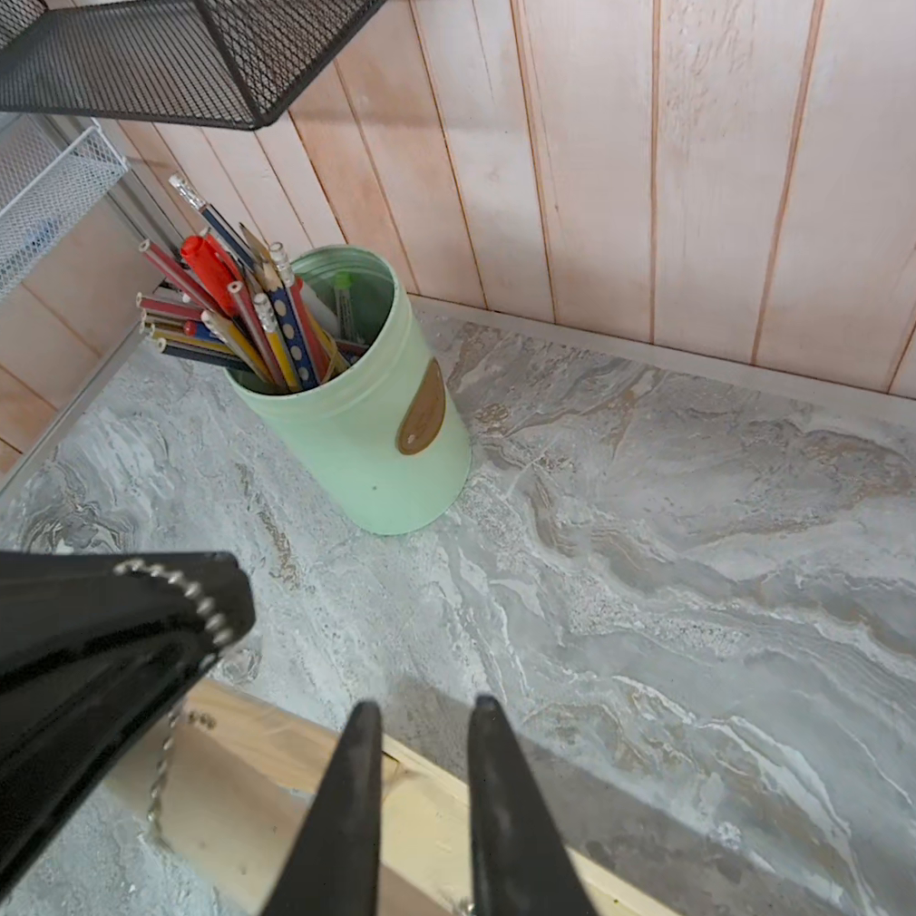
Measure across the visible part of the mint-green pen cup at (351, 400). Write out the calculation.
Real size: about 9.6 cm
Edge pixels: (293, 454), (423, 336)
Apparent size = sqrt((423 - 293)^2 + (454 - 336)^2) = 176 px
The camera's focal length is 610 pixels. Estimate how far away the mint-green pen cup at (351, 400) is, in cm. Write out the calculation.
Distance = focal length * real size / apparent size = 610 * 9.6 / 176 = 33.3 cm
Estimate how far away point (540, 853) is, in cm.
6.5
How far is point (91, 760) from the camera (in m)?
0.105
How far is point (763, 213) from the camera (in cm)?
33.4
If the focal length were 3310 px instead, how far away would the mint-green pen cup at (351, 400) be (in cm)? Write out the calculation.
Distance = focal length * real size / apparent size = 3310 * 9.6 / 176 = 180.5 cm
